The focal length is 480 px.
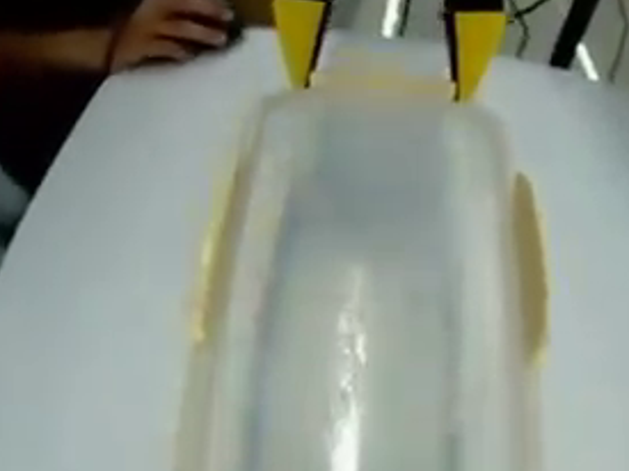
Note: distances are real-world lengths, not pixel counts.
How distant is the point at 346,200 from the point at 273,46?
0.298 metres

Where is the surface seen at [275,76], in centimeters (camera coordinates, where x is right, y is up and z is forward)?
(-3.6, 14.5, 42.2)

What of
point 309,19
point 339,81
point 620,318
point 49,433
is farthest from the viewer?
point 620,318

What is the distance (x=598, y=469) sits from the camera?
0.215 m

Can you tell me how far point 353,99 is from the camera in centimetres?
21.5

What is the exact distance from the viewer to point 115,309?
0.282m

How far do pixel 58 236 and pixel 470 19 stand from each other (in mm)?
297

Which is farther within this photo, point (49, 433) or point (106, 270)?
point (106, 270)

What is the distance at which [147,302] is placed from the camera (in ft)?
0.933

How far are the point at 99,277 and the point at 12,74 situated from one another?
33.9 centimetres

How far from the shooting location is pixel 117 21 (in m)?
0.444

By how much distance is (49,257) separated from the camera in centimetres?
31.0

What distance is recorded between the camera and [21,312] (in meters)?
0.284

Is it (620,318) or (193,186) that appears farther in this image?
(193,186)

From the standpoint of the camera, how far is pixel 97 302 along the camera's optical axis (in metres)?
0.286

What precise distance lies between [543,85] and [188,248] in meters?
0.364

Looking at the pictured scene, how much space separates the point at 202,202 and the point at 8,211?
0.168 meters

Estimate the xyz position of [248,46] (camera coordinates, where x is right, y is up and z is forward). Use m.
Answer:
(-0.067, 0.191, 0.457)

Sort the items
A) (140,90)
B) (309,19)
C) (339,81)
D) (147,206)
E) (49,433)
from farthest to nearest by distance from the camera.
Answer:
1. (140,90)
2. (147,206)
3. (49,433)
4. (339,81)
5. (309,19)

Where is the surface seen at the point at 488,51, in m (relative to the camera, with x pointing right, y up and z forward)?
(0.068, 0.079, 0.181)

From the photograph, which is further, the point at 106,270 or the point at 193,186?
the point at 193,186

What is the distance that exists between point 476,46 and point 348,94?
0.061 meters

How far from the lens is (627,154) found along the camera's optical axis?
14.83 inches
